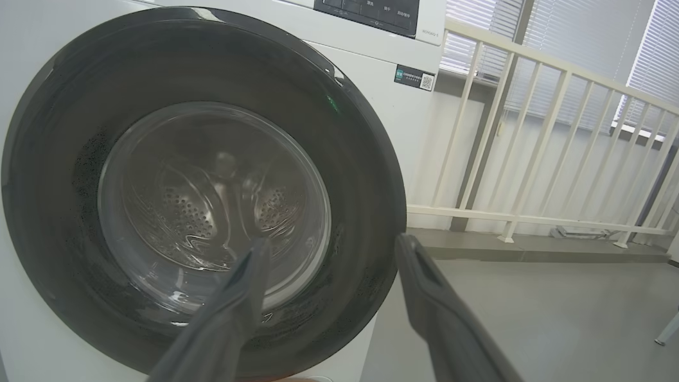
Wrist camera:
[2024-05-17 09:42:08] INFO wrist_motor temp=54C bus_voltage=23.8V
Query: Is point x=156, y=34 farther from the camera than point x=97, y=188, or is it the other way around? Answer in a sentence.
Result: My answer is point x=97, y=188.
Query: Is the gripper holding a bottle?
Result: No, no bottle in it.
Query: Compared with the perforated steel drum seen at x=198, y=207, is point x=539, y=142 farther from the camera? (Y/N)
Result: Y
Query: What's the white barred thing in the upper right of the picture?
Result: It's a white metal railing.
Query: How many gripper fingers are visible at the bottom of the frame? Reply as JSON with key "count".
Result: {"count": 2}
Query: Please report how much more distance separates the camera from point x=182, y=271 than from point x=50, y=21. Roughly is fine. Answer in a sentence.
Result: It's 154 mm farther away.
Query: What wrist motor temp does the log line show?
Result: 54 °C
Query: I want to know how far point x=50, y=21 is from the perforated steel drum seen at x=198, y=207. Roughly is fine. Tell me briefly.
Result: Around 286 mm.
